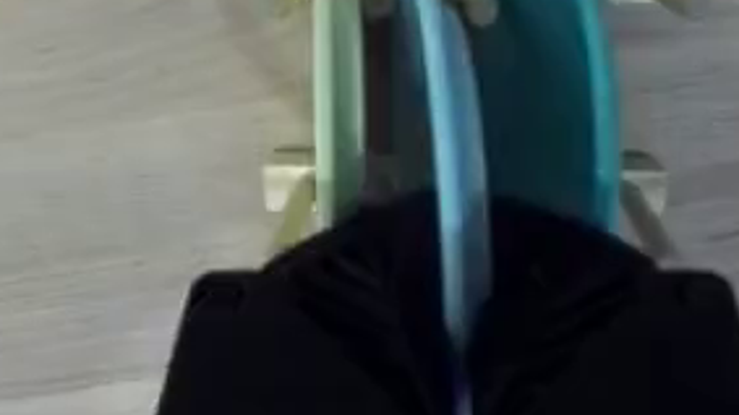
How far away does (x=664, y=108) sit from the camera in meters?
0.30

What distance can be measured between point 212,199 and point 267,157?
0.077 ft

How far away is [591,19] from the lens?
0.652 ft

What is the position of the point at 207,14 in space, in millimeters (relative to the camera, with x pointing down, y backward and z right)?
(-60, -298, -50)

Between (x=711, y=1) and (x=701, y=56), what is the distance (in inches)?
0.69

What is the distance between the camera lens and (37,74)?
30.8 centimetres

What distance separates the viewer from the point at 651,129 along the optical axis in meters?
0.30

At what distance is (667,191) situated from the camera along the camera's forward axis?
30.8 centimetres

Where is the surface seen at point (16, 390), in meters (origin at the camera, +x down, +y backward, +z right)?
(0.063, -0.348, -0.121)

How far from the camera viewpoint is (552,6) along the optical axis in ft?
0.69

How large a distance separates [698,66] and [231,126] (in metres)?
0.15

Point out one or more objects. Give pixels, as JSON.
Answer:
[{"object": "pale blue plate", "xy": [442, 82]}, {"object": "teal plate", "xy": [539, 43]}, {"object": "cream-yellow plate", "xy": [338, 56]}]

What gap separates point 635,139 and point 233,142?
0.13m

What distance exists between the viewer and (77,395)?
348 millimetres

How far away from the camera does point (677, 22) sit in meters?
0.29
